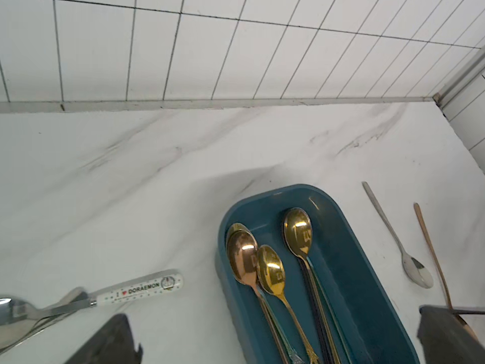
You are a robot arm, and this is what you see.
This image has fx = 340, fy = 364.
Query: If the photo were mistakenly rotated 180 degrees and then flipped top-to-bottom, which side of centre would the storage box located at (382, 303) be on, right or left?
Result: Left.
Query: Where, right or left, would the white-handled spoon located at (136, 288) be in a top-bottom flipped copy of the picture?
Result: Left.
